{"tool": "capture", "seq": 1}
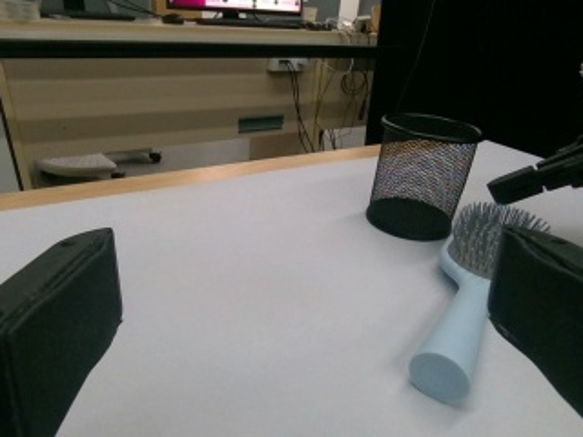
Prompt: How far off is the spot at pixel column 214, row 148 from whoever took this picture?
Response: Looks like 7.6 feet.

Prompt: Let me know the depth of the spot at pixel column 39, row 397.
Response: Approximately 0.2 feet.

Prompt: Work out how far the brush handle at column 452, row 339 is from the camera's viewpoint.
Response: It's about 0.7 feet away.

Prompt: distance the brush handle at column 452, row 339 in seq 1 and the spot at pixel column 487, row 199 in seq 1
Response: That's roughly 1.0 feet.

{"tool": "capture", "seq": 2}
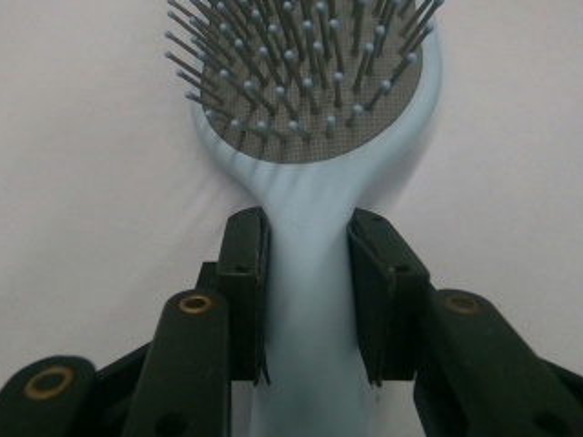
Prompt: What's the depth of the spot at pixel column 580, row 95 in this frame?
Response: About 0.4 feet.

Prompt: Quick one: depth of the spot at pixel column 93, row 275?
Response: About 0.4 feet from the camera.

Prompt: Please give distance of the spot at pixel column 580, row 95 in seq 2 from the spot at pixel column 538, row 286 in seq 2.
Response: Approximately 0.2 feet.

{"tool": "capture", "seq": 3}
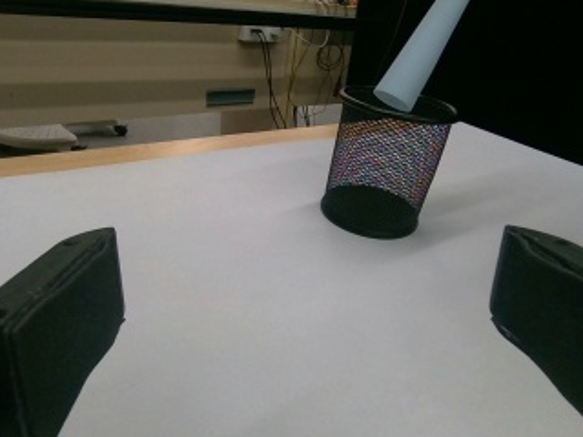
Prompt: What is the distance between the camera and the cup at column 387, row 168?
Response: It's about 1.0 feet away.

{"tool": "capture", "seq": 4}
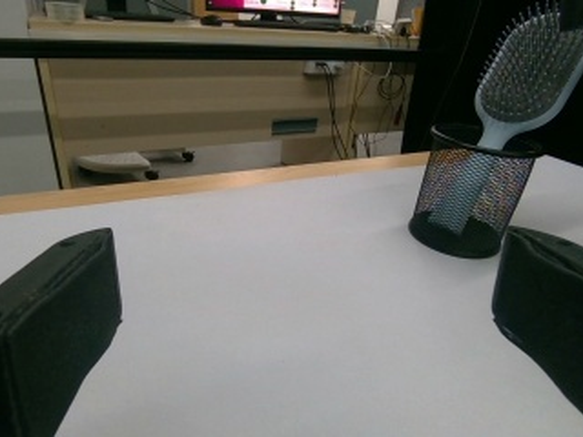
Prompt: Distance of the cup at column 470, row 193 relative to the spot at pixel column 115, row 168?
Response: ~5.8 feet

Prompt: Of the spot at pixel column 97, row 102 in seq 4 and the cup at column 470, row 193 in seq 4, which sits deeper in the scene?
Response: My answer is the spot at pixel column 97, row 102 in seq 4.

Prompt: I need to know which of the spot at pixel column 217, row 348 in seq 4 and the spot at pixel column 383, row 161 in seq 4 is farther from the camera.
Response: The more distant is the spot at pixel column 383, row 161 in seq 4.

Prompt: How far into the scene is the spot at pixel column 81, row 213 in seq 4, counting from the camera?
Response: That's 1.2 feet.

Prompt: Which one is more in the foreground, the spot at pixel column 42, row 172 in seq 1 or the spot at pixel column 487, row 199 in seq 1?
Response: The closer one is the spot at pixel column 487, row 199 in seq 1.

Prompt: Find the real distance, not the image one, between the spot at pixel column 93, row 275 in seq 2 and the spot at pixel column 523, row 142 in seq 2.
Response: About 0.4 feet.

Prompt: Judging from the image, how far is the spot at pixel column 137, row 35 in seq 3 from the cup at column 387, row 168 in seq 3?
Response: roughly 4.1 feet

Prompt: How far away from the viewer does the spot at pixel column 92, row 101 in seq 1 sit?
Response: Around 4.1 feet.

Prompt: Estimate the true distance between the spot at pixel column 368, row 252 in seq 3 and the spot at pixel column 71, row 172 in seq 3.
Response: roughly 0.9 feet

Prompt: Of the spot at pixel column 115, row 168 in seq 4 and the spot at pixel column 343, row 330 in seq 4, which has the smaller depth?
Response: The closer one is the spot at pixel column 343, row 330 in seq 4.

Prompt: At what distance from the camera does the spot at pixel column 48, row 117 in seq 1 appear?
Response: Around 4.0 feet.

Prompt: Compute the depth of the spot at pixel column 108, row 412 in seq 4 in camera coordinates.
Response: Approximately 0.6 feet.

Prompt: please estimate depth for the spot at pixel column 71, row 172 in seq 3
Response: The camera is 1.1 feet from the spot at pixel column 71, row 172 in seq 3.

